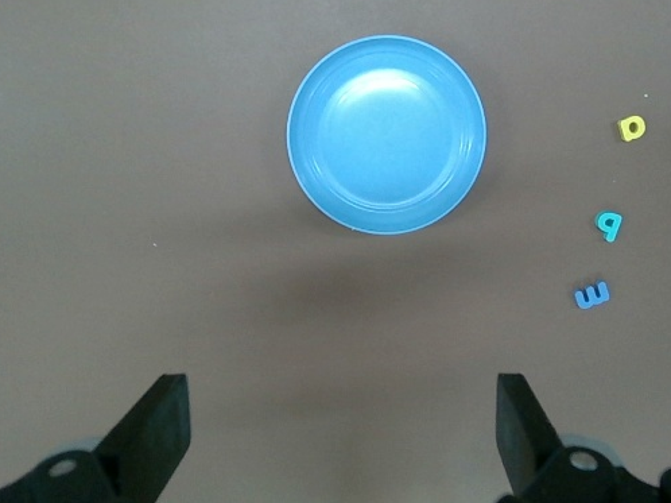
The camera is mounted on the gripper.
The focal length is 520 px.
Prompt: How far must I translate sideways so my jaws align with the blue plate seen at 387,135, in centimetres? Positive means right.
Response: 2.0

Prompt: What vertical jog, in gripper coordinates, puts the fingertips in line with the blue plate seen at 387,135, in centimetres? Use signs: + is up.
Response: 8.3

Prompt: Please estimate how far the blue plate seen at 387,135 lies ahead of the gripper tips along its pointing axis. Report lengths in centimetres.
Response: 38.0

